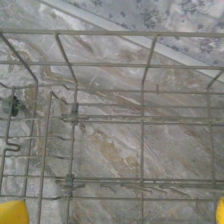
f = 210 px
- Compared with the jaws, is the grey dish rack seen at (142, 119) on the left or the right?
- Should be right.
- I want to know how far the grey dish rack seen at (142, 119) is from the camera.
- Looks like 0.343 m.
